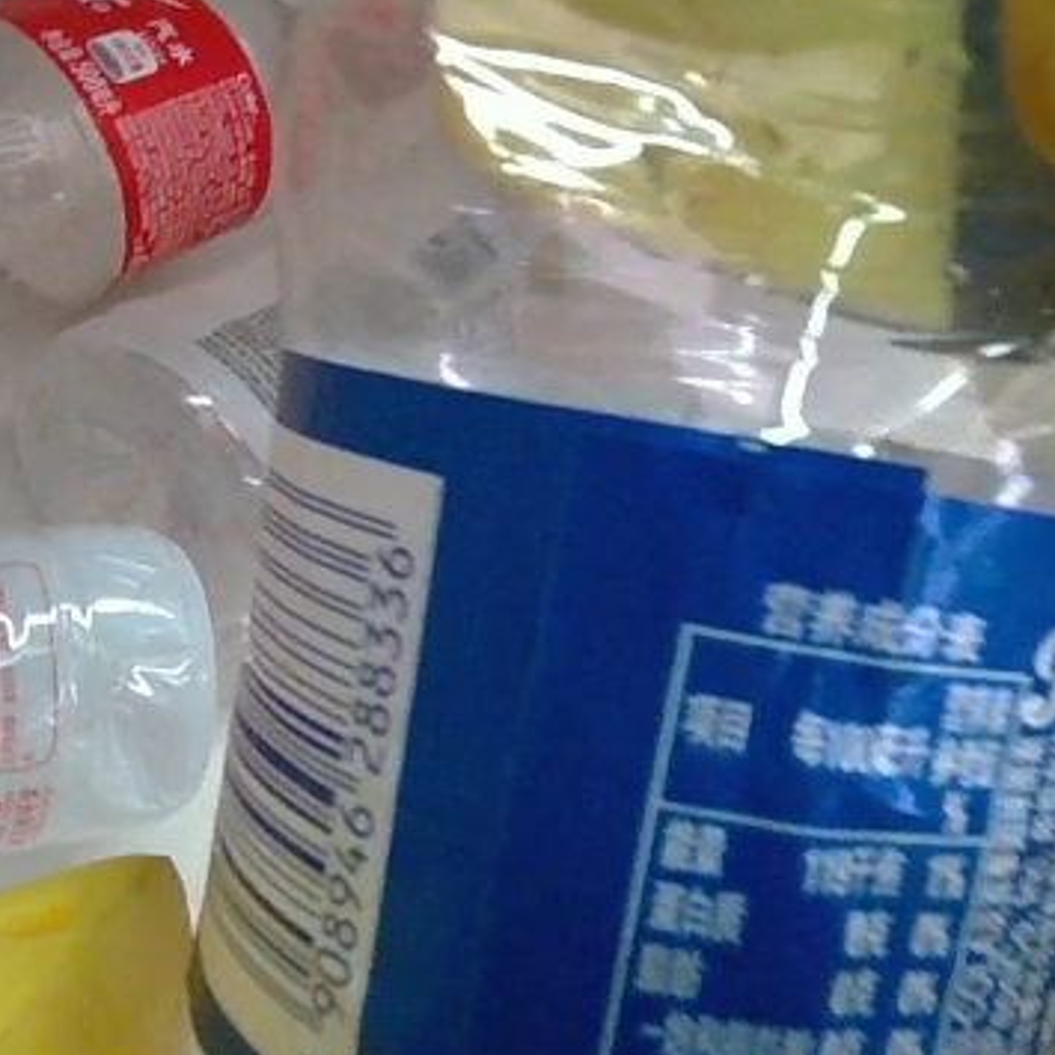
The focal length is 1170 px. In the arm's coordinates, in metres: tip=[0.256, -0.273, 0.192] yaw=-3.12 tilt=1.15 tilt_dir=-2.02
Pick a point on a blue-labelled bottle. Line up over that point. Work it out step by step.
Blue-labelled bottle: pixel (738, 777)
Going straight down, the gripper lands at: (579, 908)
Gap right in the image ≈ -0.022 m (measured in the arm's xy plane; from this camera angle, the point appears right of the landing spot)
Gap up in the image ≈ 0.001 m
Image right, in the arm's axes = (cos(yaw), sin(yaw)) = (cos(-3.12), sin(-3.12)) = (-1.000, -0.022)
Image up, in the arm's axes = (-sin(yaw), cos(yaw)) = (0.022, -1.000)
Move = gap right × image right + gap up × image up = -0.022 × (-1.000, -0.022) + 0.001 × (0.022, -1.000) = (0.022, -0.001) m
Goal = tip + move = (0.256, -0.273) + (0.022, -0.001) = (0.278, -0.274) m
Length of the move = √(0.022² + (-0.001)²) = 0.022 m
Already lined up (within 0.02 m)? 0.022 ≥ 0.02, so no
